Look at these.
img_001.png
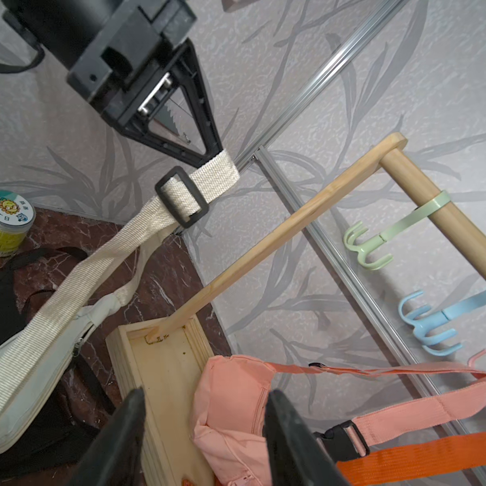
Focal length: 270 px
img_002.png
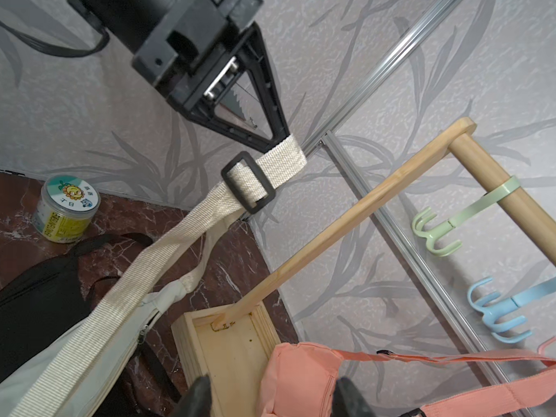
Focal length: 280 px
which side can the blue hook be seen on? right
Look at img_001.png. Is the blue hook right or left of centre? right
